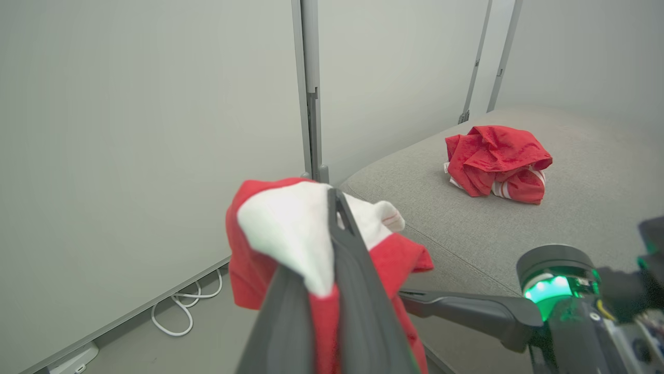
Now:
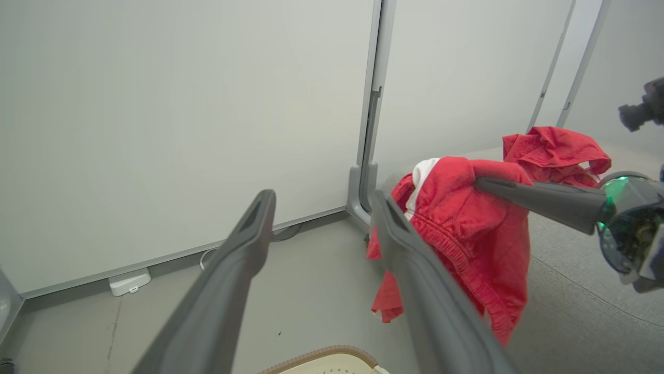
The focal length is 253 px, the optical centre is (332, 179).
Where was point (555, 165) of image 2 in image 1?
[499, 170]
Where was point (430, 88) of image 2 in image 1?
[368, 79]
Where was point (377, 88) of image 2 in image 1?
[313, 89]
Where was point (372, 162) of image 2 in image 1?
[322, 165]
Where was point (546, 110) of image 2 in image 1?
[481, 78]
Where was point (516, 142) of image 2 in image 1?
[459, 144]
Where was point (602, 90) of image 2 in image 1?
[530, 55]
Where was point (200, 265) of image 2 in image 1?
[153, 321]
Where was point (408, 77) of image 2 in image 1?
[343, 72]
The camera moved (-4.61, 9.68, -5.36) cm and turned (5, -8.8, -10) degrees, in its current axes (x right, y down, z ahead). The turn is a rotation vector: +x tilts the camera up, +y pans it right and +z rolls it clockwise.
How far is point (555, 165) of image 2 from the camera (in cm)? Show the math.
Match in image 1: (499, 170)
Lens distortion: too large to triangulate
Depth by eye ≈ 42.3 cm
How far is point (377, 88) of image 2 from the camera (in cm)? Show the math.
Match in image 1: (313, 89)
Lens distortion: small
Corrected for the turn = (313, 89) rotated by (-5, 8.8, 10) degrees = (365, 114)
Shift in y = 114 - 88 = 26 px
Pixels from centre = 114 - 179 = -65 px
Depth = (focal length * move down - pixels from centre * move ahead) / shift = (253 * 9.68 - (-65) * (-5.36)) / 26 = (2449.04 - 348.4) / 26 = 2100.64 / 26 = 80.8 cm
